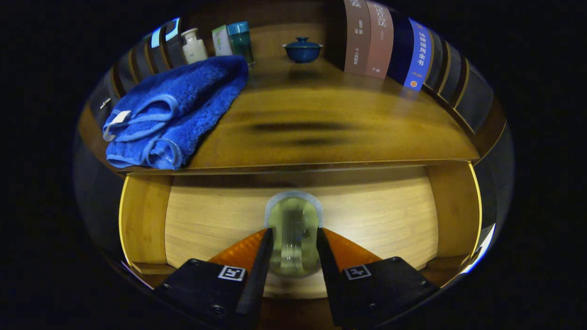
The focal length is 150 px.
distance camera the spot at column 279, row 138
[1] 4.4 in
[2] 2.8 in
1
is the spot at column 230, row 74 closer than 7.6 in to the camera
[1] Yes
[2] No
1
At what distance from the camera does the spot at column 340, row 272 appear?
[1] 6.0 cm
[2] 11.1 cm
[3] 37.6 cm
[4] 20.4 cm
1
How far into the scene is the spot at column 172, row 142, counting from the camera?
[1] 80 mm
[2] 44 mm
1
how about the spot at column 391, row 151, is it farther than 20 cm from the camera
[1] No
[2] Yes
1
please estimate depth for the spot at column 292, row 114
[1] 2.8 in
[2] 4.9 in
2
